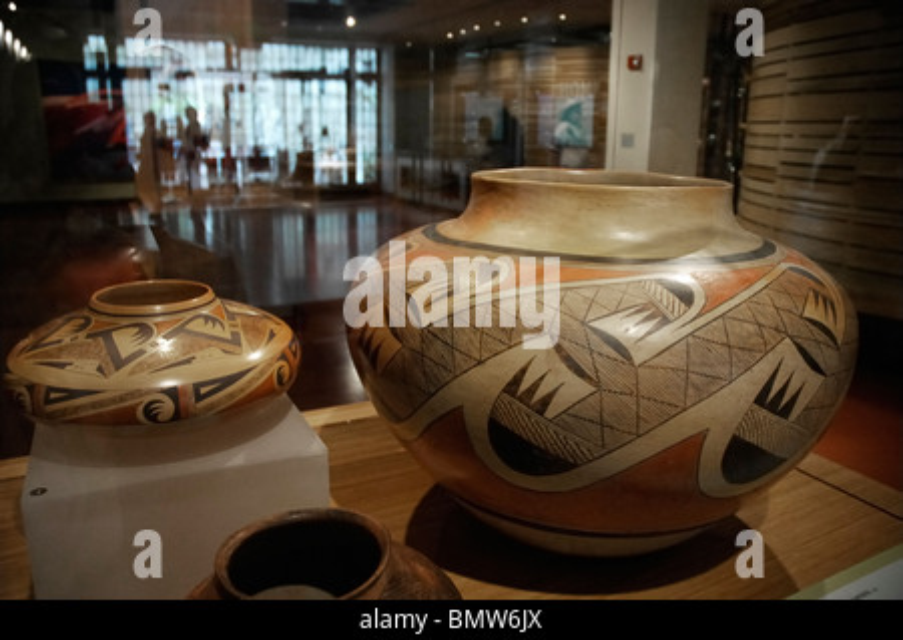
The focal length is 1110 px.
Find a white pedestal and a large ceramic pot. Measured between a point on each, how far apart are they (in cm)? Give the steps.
White pedestal: at (159, 496), depth: about 97.2 cm
Large ceramic pot: at (598, 354), depth: about 86.8 cm
Offset in the image plane: about 39.3 cm
Depth offset = 97.2 - 86.8 = 10.4 cm
Total distance = sqrt(offset in the image plane^2 + depth offset^2) = sqrt(39.3^2 + 10.4^2) = 40.7 cm
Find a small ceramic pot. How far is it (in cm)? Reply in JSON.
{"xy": [322, 562], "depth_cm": 80.9}
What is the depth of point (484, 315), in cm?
90.0
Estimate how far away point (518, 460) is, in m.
0.91
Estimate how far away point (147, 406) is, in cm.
93.8
